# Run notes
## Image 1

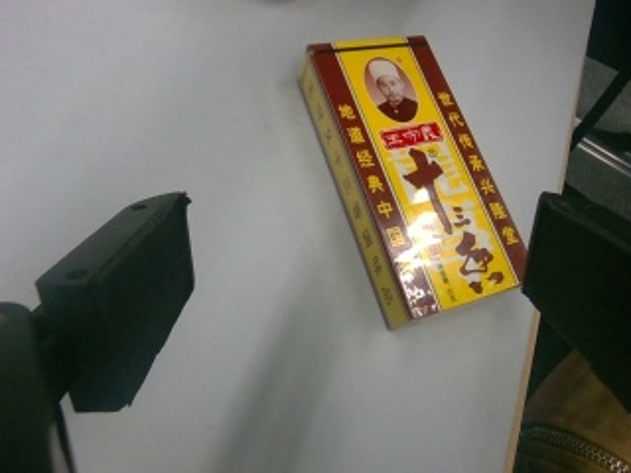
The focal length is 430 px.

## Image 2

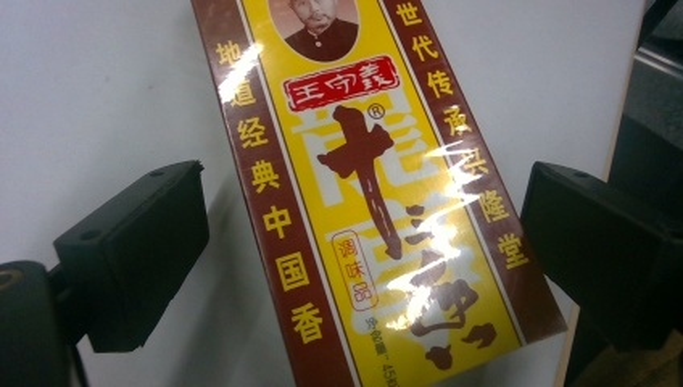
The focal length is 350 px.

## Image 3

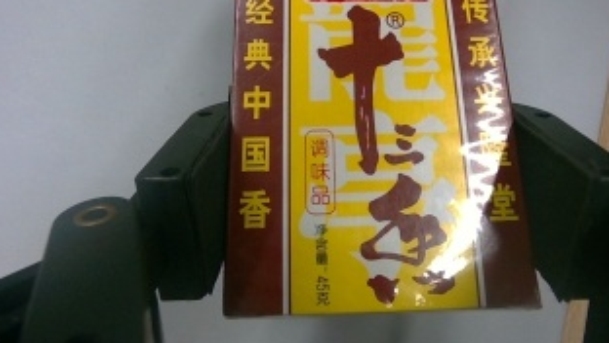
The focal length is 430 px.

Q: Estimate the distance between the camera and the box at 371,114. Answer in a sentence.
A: The depth of the box at 371,114 is 78 millimetres.
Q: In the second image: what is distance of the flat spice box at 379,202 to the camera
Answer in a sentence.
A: The camera sees the flat spice box at 379,202 at a depth of 79 millimetres.
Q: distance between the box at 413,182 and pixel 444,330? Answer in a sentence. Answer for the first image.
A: The distance from the box at 413,182 to pixel 444,330 is 61 millimetres.
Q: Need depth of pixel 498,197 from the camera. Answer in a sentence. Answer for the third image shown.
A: The estimated depth of pixel 498,197 from the camera is 74 millimetres.
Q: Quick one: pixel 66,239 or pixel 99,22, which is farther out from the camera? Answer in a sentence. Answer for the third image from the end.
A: Of pixel 99,22 and pixel 66,239, the camera is farther from pixel 99,22.
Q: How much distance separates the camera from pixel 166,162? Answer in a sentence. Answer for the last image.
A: From the lens, pixel 166,162 is about 68 millimetres away.
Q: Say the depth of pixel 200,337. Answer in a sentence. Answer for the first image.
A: The camera sees pixel 200,337 at a depth of 149 millimetres.
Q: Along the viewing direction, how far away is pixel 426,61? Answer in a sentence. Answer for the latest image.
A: The scene depth at pixel 426,61 is 80 millimetres.
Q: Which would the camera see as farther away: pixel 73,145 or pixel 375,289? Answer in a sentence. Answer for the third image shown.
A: Out of pixel 73,145 and pixel 375,289, the one further from the camera is pixel 73,145.
